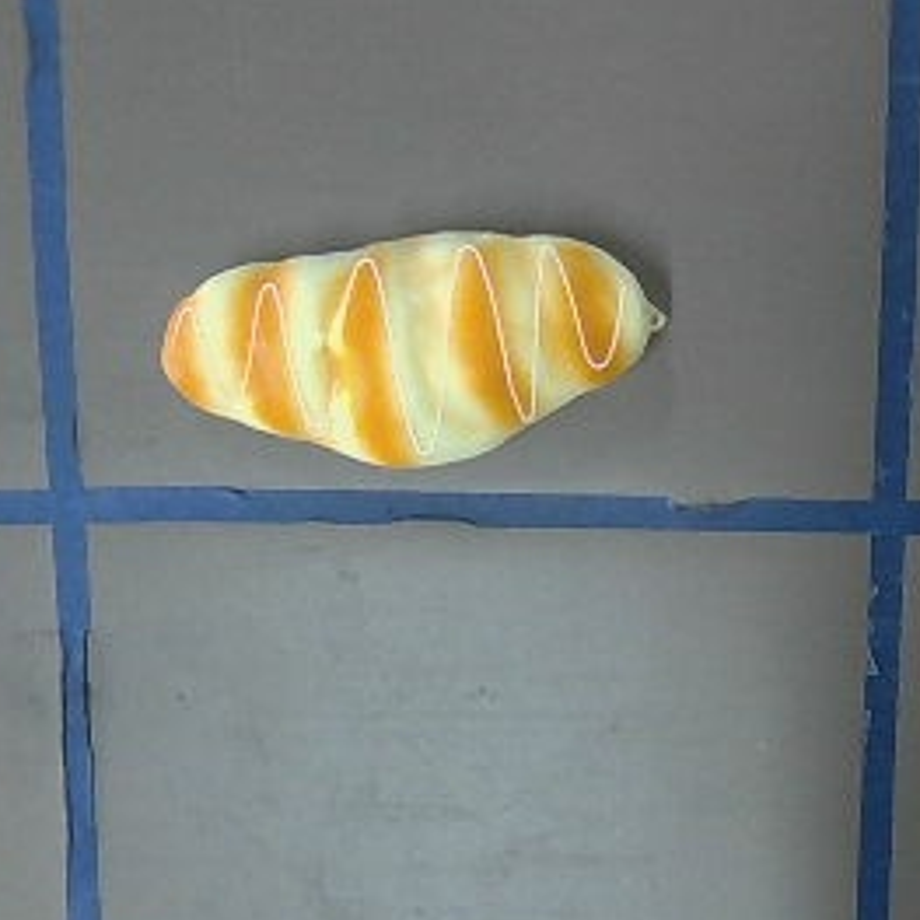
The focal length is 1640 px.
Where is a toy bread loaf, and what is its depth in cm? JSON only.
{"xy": [404, 355], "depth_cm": 43.2}
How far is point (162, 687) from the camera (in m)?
0.490
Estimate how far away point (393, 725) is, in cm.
49.0
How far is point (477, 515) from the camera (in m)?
0.478
